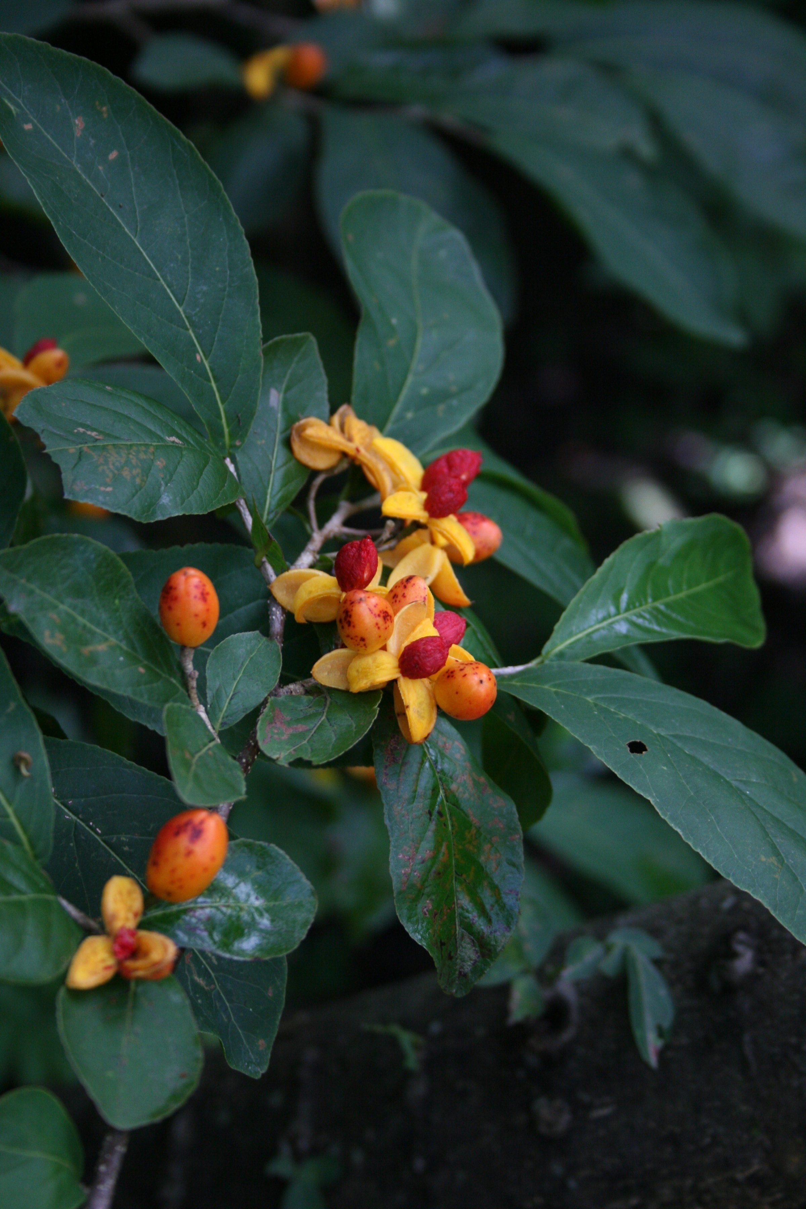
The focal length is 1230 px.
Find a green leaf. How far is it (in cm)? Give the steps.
Pixel: (450, 850)
Opposite edges: (389, 710), (479, 978)
Span in pixels = sqrt((479 - 389)^2 + (978 - 710)^2) = 283 px
Physical span: about 6.1 cm
Distance from the camera = focal length * physical span / span in pixels = 1230 * 6.1 / 283 = 26.5 cm
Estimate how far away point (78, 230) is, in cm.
27.1
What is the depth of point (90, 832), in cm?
27.1
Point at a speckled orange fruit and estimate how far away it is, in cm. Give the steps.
Pixel: (186, 855)
Opposite edges: (159, 897), (214, 811)
Span in pixels = sqrt((214 - 159)^2 + (897 - 811)^2) = 102 px
Physical span: about 1.9 cm
Distance from the camera = focal length * physical span / span in pixels = 1230 * 1.9 / 102 = 22.9 cm
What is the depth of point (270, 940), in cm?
24.0
